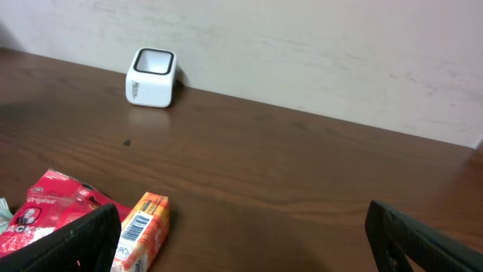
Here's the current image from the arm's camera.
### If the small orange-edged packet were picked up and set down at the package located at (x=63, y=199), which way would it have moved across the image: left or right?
left

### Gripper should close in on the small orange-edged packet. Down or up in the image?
down

